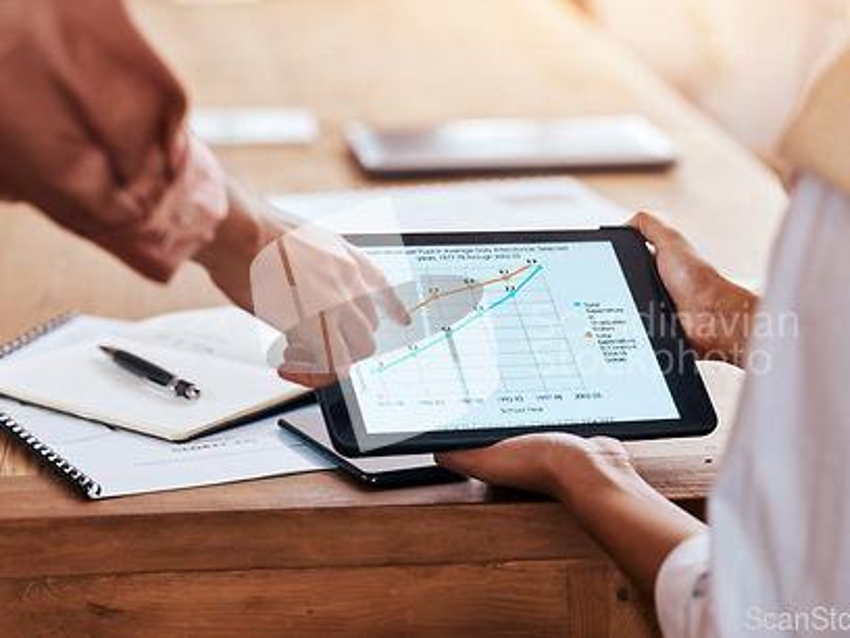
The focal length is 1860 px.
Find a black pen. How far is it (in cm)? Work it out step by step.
Position in the image: (153, 372)
Endpoints: (101, 347), (198, 397)
Size in the image = sqrt((198 - 101)^2 + (397 - 347)^2) = 109 px
Real size: about 7.7 cm
Depth = focal length * real size / size in the image = 1860 * 7.7 / 109 = 131.4 cm
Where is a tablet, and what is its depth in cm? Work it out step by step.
Position in the image: (517, 345)
Endpoints: (317, 395), (684, 336)
Size in the image = sqrt((684 - 317)^2 + (395 - 336)^2) = 372 px
Real size: about 24.5 cm
Depth = focal length * real size / size in the image = 1860 * 24.5 / 372 = 122.5 cm
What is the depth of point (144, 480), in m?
1.201
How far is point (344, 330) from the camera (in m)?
1.228
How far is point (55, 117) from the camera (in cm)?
107.7
